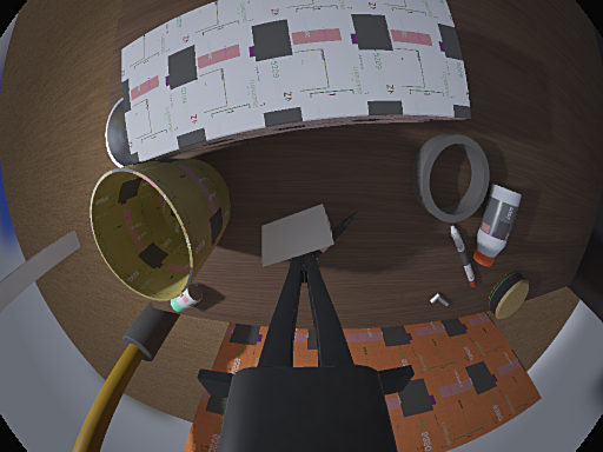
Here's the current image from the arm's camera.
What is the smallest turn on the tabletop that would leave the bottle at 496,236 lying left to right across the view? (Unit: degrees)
About 85°.
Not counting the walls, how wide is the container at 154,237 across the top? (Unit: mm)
About 109 mm.
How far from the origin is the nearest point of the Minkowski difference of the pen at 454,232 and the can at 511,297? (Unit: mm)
About 60 mm.
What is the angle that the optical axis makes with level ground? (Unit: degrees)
About 67°.
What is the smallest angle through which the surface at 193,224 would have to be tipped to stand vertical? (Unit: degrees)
About 1°.
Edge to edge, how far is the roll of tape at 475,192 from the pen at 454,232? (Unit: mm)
About 10 mm.
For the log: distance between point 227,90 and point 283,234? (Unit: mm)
About 145 mm.
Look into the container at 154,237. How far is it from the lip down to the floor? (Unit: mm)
About 100 mm.
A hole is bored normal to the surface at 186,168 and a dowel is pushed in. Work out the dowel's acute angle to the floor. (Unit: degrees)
About 4°.
